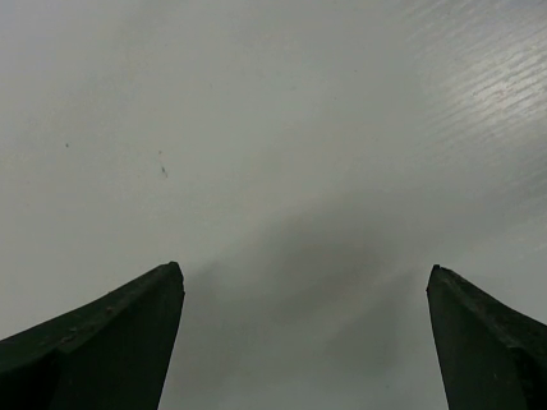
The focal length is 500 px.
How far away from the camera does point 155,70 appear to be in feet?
0.678

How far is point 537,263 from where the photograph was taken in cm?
16.7

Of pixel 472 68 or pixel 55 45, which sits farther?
pixel 55 45

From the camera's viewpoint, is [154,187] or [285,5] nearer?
[285,5]

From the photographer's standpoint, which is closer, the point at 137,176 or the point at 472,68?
the point at 472,68

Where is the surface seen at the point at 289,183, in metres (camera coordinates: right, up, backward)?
(0.006, 0.008, -0.193)

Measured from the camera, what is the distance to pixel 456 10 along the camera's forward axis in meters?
0.171

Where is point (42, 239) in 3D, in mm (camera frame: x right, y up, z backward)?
(-100, -15, -228)

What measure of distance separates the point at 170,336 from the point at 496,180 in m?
0.120

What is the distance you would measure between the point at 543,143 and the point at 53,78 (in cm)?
19.6

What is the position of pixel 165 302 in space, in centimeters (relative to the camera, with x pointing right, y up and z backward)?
(-2.9, -2.6, -13.9)

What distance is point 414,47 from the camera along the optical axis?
17.6 cm

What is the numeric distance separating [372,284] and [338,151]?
2.03 inches

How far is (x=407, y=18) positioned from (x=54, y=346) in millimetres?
152

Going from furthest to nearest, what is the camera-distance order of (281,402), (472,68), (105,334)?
(281,402) > (472,68) > (105,334)

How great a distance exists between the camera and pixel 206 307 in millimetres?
207

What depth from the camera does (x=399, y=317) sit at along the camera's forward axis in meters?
0.183

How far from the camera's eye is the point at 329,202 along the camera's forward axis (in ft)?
0.619

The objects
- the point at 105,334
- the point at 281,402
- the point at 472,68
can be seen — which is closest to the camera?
the point at 105,334

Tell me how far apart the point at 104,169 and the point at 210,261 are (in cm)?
6.0

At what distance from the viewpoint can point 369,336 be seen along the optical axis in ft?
0.614

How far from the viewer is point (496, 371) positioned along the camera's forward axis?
3.42 inches

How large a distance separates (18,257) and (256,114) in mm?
126
